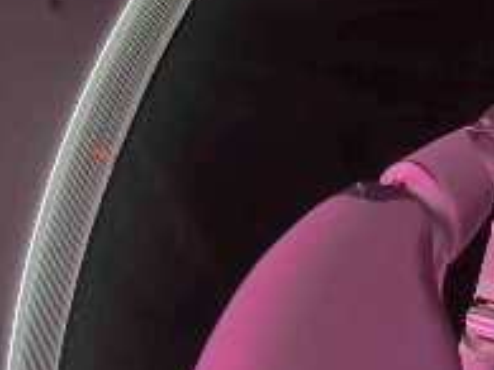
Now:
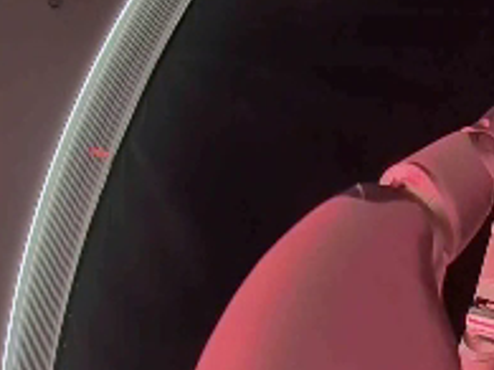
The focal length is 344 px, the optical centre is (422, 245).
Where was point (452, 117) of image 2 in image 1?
[453, 115]
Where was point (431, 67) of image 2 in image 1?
[433, 62]
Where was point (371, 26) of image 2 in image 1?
[372, 23]
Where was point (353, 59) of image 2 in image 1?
[354, 56]
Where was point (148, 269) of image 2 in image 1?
[151, 269]
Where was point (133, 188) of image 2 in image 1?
[135, 189]
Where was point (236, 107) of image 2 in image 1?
[238, 106]
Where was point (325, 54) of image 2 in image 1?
[326, 51]
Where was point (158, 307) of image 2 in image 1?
[161, 307]
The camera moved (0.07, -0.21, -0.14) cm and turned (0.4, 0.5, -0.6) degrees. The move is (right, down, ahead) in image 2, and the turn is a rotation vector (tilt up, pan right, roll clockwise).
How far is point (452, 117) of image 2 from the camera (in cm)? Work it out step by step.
Same point in image 1: (453, 115)
Lens distortion: too large to triangulate
Depth by eye ~ 68.2 cm
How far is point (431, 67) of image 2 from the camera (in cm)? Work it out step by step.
Same point in image 1: (433, 62)
Lens distortion: too large to triangulate
Depth by eye ~ 73.1 cm
